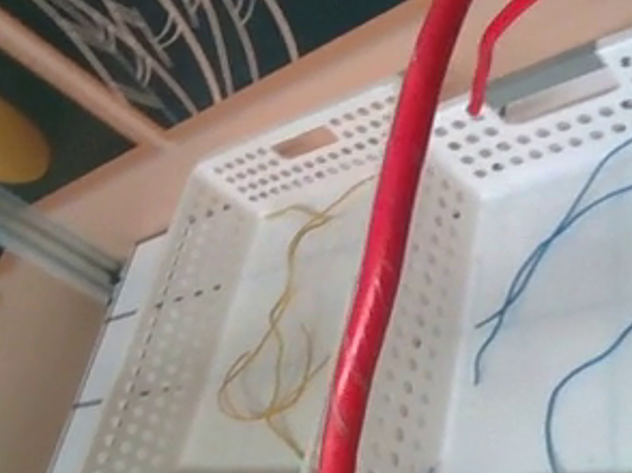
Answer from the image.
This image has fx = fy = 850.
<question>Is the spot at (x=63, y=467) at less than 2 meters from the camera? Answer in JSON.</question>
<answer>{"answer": true}</answer>
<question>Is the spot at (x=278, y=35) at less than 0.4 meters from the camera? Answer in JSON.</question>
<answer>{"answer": false}</answer>
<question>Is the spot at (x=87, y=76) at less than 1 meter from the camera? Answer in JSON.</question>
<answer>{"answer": true}</answer>
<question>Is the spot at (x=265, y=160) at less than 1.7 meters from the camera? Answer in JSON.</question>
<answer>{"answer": true}</answer>
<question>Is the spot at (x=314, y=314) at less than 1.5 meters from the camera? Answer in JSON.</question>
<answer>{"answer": true}</answer>
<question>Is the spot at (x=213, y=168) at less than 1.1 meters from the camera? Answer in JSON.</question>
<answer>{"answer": true}</answer>
